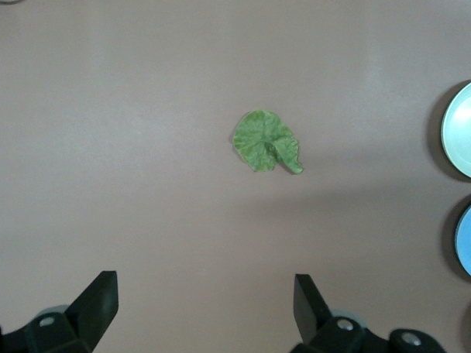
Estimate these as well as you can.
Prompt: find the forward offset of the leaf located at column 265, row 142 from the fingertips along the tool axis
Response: 42.0 cm.

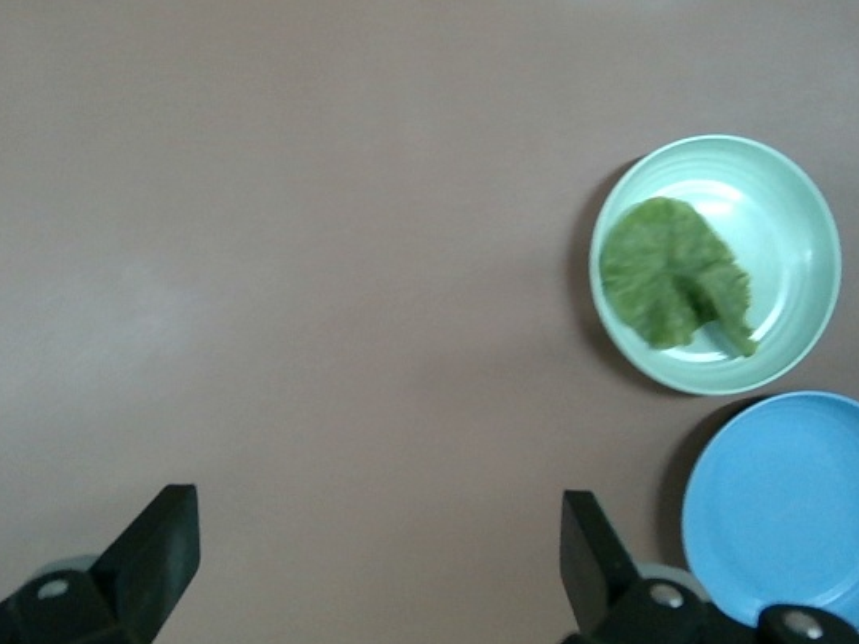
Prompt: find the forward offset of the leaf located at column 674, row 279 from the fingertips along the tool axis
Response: 31.7 cm.

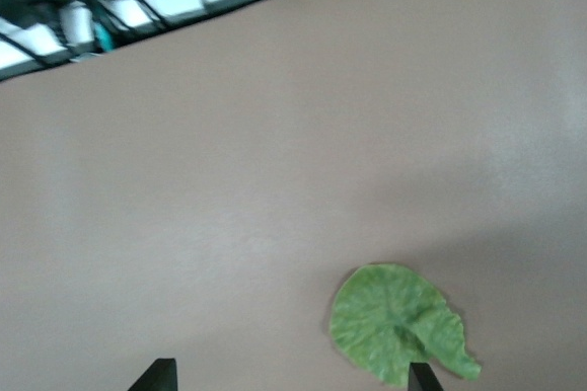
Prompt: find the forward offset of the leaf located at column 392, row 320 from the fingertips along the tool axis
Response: 19.8 cm.

